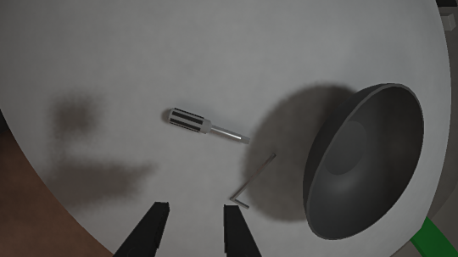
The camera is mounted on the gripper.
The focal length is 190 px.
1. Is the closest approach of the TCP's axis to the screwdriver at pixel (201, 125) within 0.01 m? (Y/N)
N
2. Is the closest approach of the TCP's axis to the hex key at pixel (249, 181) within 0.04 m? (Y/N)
N
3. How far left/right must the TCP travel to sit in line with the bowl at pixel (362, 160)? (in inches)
right by 8.9
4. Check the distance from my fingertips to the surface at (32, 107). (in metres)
0.274
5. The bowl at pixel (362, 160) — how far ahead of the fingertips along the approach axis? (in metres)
0.107
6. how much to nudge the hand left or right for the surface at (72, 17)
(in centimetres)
left by 15.6
